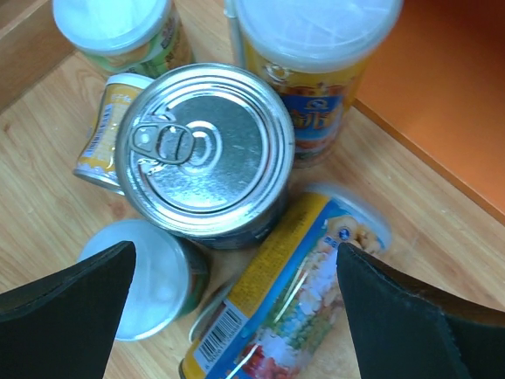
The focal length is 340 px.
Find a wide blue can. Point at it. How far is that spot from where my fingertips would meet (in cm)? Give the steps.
Where the fingertips would meet: pixel (234, 252), depth ~ 14.9 cm
Wide blue can: pixel (204, 153), depth ~ 16.2 cm
Ahead = object depth - fingertip depth = 16.2 - 14.9 = 1.3 cm
Right of the fingertips ~ -1.5 cm
Down from the fingertips ~ -4.5 cm
Total distance = sqrt(ahead**2 + right**2 + down**2) = sqrt(1.3**2 + (-1.5)**2 + (-4.5)**2) = 4.9 cm
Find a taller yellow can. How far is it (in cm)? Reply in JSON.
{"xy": [317, 70], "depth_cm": 13.4}
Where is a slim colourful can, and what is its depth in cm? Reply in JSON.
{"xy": [269, 341], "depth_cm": 18.2}
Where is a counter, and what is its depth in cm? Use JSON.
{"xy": [426, 223], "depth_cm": 25.0}
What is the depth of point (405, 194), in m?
0.255
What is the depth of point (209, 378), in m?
0.184
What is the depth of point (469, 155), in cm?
24.6
